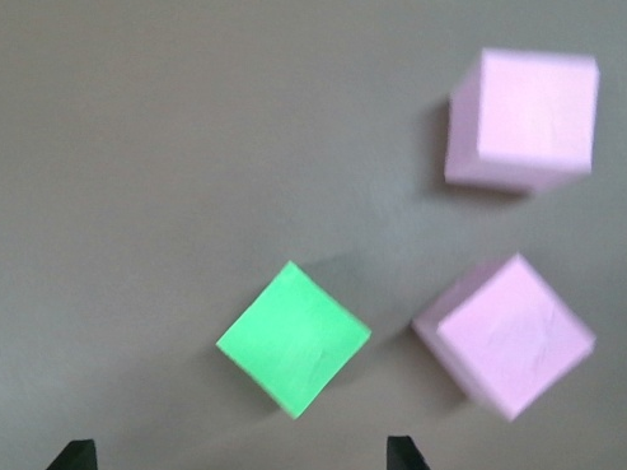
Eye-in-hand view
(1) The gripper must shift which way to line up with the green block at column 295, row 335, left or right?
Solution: Right.
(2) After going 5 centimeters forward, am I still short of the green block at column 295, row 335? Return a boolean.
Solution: True
